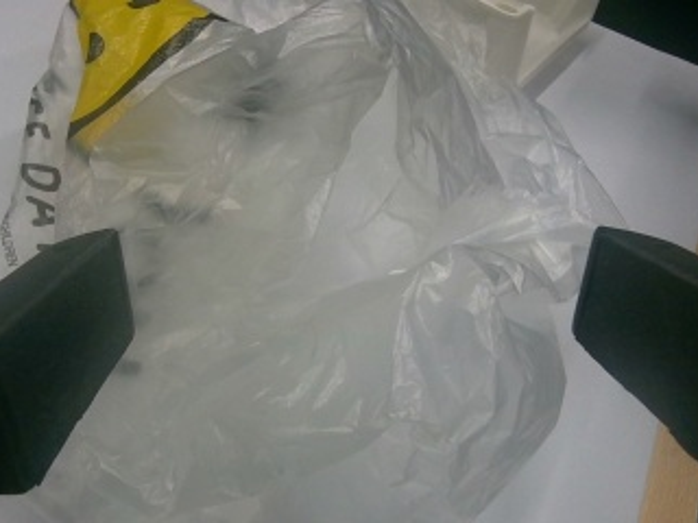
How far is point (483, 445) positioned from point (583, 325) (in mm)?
47

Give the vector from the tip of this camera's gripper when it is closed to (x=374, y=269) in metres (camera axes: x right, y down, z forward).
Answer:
(0.006, 0.001, 0.057)

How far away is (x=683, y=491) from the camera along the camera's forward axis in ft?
0.74

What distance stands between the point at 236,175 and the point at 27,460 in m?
0.11

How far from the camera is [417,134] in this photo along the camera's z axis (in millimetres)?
124

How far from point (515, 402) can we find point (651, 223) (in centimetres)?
29.2

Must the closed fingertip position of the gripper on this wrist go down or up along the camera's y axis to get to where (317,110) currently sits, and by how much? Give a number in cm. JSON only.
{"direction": "up", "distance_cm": 4.5}

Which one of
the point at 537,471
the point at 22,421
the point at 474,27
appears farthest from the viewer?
the point at 474,27

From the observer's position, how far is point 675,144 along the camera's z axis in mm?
437

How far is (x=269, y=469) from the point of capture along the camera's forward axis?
0.12 meters

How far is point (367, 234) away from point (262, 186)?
0.131 feet

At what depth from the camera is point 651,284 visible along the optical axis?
0.08 metres

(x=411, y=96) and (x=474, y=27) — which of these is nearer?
(x=411, y=96)

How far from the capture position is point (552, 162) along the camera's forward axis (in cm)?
25.3

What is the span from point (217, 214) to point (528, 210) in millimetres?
134

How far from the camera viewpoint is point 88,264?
0.07 metres

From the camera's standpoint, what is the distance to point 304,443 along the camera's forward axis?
0.12 m

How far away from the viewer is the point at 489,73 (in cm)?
34.2

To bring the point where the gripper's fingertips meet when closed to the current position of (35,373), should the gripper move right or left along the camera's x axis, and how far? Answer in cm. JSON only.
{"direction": "left", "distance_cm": 4.6}

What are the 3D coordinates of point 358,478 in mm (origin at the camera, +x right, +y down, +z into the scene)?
(2, 56, 122)

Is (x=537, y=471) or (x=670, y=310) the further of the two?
(x=537, y=471)

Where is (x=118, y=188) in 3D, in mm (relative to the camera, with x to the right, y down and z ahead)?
(-72, -23, 143)

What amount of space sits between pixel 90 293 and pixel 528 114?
27.0 centimetres

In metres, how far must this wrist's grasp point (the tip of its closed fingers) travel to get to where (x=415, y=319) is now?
0.03

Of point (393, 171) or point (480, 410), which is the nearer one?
point (480, 410)

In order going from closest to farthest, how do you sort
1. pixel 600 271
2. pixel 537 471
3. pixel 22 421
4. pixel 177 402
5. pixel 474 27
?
pixel 22 421
pixel 600 271
pixel 177 402
pixel 537 471
pixel 474 27

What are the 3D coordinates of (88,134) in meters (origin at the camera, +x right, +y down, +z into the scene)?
(-0.087, -0.043, 0.152)
